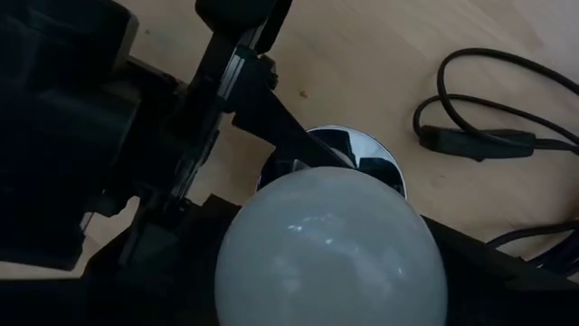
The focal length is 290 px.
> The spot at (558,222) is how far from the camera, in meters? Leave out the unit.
0.190
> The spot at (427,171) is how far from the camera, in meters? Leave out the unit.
0.198
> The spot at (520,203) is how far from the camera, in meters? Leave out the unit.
0.193
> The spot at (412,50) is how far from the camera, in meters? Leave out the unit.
0.192
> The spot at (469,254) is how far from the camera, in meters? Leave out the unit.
0.068
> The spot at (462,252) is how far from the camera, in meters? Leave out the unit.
0.070
